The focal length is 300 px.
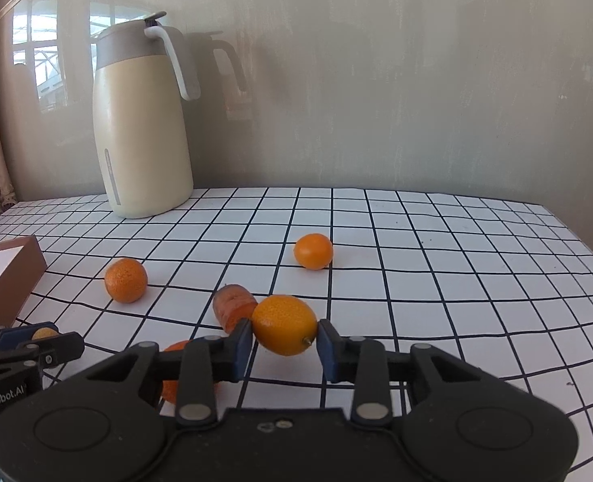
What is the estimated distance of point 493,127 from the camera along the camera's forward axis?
37.9cm

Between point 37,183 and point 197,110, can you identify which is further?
point 37,183

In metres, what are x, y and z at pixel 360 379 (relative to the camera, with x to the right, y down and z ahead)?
(0.017, 0.035, 0.070)

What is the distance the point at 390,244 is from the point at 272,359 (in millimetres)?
178

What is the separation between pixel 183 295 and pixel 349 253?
156mm

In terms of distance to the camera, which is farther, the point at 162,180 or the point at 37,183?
the point at 37,183

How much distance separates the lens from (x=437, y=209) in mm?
373

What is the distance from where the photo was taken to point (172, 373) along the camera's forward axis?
0.08 m

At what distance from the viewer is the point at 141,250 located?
0.30 meters

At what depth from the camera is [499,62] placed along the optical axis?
326mm

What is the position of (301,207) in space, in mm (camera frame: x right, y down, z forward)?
(6, -42, 378)

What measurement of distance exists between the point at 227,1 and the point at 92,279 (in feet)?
1.38

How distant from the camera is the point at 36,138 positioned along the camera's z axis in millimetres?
472

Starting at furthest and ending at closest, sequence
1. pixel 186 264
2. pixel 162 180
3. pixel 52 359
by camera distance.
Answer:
1. pixel 162 180
2. pixel 186 264
3. pixel 52 359

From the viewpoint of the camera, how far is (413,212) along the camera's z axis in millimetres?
364

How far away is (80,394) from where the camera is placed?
49 millimetres

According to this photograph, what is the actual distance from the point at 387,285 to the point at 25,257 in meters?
0.37

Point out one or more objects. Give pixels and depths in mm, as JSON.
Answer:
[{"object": "oval orange kumquat", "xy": [282, 322], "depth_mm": 133}]
